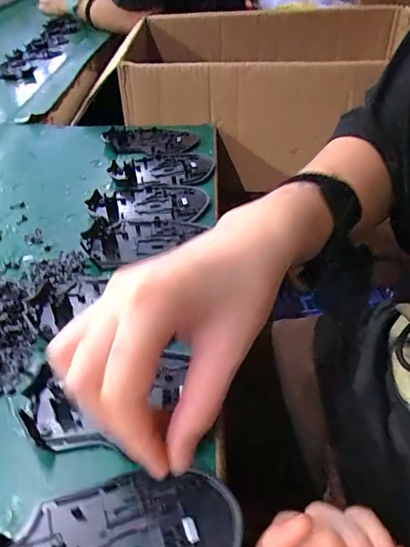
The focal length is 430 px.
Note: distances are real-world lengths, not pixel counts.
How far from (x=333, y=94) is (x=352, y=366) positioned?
18.78 inches

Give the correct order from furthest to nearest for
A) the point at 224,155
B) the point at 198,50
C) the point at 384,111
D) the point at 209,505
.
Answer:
the point at 198,50
the point at 224,155
the point at 384,111
the point at 209,505

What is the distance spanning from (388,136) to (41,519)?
0.323 metres

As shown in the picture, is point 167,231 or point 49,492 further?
point 167,231

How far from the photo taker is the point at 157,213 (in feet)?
1.378

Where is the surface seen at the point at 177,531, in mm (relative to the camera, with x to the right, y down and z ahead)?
(-13, 124, 208)

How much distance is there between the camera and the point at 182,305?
7.29 inches

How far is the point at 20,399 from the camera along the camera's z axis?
262 mm

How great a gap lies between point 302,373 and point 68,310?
9.45 inches

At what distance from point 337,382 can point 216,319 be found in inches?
8.98

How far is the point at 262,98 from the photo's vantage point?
2.014 feet

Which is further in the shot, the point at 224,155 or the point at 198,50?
the point at 198,50

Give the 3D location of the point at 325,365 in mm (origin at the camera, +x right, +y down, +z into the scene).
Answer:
(106, 81, 383)

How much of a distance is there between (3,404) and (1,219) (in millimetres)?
214

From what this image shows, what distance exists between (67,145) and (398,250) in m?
0.396

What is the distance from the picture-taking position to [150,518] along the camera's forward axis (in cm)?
21.1

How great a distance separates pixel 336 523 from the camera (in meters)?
0.221

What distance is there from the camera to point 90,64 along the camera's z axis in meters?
0.793

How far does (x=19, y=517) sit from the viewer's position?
8.51 inches

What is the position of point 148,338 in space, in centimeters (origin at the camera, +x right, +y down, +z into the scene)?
(-2.3, 2.7, 17.7)

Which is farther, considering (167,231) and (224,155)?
(224,155)

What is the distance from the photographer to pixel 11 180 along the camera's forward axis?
0.474 meters

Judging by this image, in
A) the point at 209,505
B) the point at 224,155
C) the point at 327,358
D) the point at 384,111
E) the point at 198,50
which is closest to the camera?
the point at 209,505
